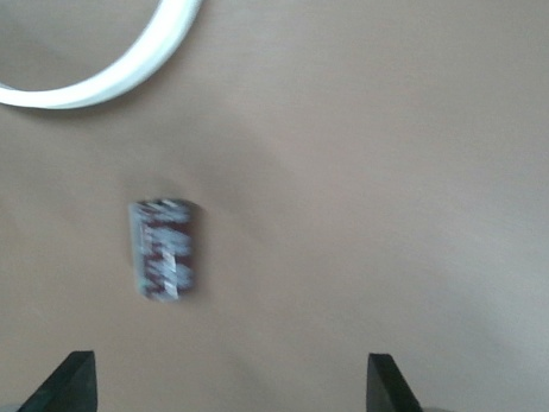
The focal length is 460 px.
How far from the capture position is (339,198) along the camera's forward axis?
0.24 meters

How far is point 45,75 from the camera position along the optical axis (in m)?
0.24

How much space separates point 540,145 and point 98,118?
0.23 meters

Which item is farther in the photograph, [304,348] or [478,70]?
[304,348]

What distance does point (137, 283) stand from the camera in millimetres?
254

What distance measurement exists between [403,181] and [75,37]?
184mm

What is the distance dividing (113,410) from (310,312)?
5.22 inches

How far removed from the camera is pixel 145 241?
0.738 feet

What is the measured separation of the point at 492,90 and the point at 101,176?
204 millimetres

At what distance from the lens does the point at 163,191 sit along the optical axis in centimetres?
24.4

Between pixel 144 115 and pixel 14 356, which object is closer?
pixel 144 115

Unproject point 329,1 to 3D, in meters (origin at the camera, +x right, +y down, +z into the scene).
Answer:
(0.027, -0.099, 0.223)

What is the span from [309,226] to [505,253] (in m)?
0.10

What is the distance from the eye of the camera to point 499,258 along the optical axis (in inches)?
9.44

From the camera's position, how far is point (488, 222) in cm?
23.7

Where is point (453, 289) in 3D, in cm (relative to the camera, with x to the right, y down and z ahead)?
(9.4, 4.4, 24.4)

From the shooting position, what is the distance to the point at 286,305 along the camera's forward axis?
0.25m

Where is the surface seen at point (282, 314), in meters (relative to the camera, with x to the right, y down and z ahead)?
(0.004, 0.059, 0.252)

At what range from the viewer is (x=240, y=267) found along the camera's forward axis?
0.817 ft

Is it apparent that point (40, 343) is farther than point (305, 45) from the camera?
Yes

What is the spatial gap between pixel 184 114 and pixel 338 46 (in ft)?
0.28
